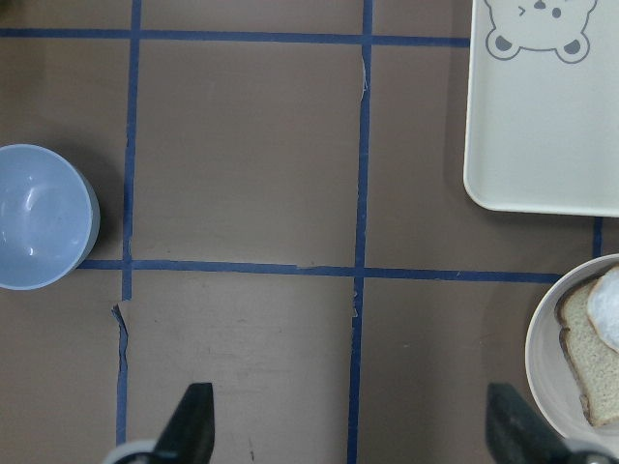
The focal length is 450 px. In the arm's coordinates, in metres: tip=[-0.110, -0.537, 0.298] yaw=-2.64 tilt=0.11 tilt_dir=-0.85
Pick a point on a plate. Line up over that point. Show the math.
Plate: pixel (553, 386)
Spot straight below the gripper: (331, 290)
Gap right in the picture ~ 0.222 m
Gap up in the picture ~ -0.098 m
Picture right, in the arm's axes = (cos(yaw), sin(yaw)) = (cos(-2.64), sin(-2.64)) = (-0.877, -0.481)
Picture up, in the arm's axes = (-sin(yaw), cos(yaw)) = (0.481, -0.877)
Move = gap right * picture right + gap up * picture up = 0.222 * (-0.877, -0.481) + (-0.098) * (0.481, -0.877) = (-0.242, -0.021) m
New position = tip + move = (-0.110, -0.537) + (-0.242, -0.021) = (-0.352, -0.558) m
Distance to move = sqrt((-0.242)**2 + (-0.021)**2) = 0.243 m
Lined up already (within 0.02 m)? 0.243 >= 0.02, so no
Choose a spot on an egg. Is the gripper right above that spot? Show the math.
Egg: pixel (603, 304)
Spot straight below the gripper: (331, 290)
Gap right in the picture ~ 0.263 m
Gap up in the picture ~ -0.013 m
Picture right, in the arm's axes = (cos(yaw), sin(yaw)) = (cos(-2.64), sin(-2.64)) = (-0.877, -0.481)
Picture up, in the arm's axes = (-sin(yaw), cos(yaw)) = (0.481, -0.877)
Move = gap right * picture right + gap up * picture up = 0.263 * (-0.877, -0.481) + (-0.013) * (0.481, -0.877) = (-0.237, -0.115) m
New position = tip + move = (-0.110, -0.537) + (-0.237, -0.115) = (-0.347, -0.652) m
Distance to move = sqrt((-0.237)**2 + (-0.115)**2) = 0.263 m
Lined up (within 0.02 m)? 0.263 >= 0.02, so no
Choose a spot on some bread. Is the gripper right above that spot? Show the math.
Bread: pixel (594, 362)
Spot straight below the gripper: (331, 290)
Gap right in the picture ~ 0.259 m
Gap up in the picture ~ -0.071 m
Picture right, in the arm's axes = (cos(yaw), sin(yaw)) = (cos(-2.64), sin(-2.64)) = (-0.877, -0.481)
Picture up, in the arm's axes = (-sin(yaw), cos(yaw)) = (0.481, -0.877)
Move = gap right * picture right + gap up * picture up = 0.259 * (-0.877, -0.481) + (-0.071) * (0.481, -0.877) = (-0.261, -0.062) m
New position = tip + move = (-0.110, -0.537) + (-0.261, -0.062) = (-0.371, -0.599) m
Distance to move = sqrt((-0.261)**2 + (-0.062)**2) = 0.268 m
Lined up (within 0.02 m)? 0.268 >= 0.02, so no
